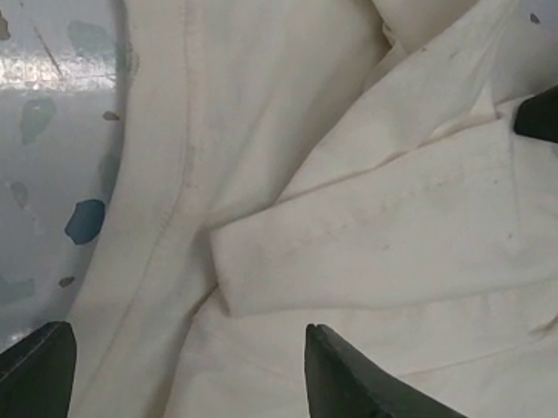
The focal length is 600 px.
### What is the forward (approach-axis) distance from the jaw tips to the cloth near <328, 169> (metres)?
0.084

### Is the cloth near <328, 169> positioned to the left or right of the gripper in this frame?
right

